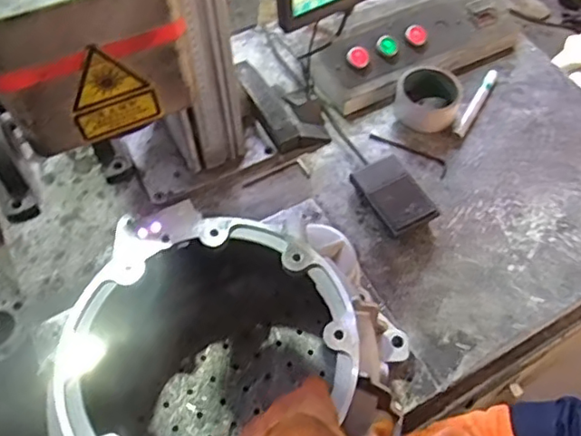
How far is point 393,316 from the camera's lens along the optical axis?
646mm

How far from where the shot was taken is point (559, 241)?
0.70m

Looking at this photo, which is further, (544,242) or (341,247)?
(544,242)

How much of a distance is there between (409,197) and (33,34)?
0.52 meters

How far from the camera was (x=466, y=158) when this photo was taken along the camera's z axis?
2.549 feet

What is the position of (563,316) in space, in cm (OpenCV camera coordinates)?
(31.8, 11.4, 66.4)

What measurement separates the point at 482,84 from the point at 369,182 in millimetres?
274

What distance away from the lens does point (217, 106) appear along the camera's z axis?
0.67 meters

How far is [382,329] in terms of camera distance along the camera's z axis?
61.2 cm

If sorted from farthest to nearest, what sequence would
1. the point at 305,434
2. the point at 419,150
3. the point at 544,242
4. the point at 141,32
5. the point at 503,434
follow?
the point at 419,150 → the point at 544,242 → the point at 503,434 → the point at 305,434 → the point at 141,32

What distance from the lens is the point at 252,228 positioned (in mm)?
560

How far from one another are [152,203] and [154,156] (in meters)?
0.07

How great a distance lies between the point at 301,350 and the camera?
0.63 meters

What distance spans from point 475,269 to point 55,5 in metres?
0.56

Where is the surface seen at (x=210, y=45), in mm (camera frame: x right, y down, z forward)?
(-82, -178, 588)

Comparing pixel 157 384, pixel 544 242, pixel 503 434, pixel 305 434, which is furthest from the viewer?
pixel 544 242

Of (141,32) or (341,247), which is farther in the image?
(341,247)

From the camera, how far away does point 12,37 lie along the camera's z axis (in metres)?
0.26

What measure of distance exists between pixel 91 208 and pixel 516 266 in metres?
0.52

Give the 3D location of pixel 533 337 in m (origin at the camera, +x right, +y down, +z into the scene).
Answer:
(0.273, 0.134, 0.646)

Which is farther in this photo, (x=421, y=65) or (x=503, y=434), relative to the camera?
(x=421, y=65)

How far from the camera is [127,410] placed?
1.956 ft

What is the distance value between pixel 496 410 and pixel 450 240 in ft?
0.73
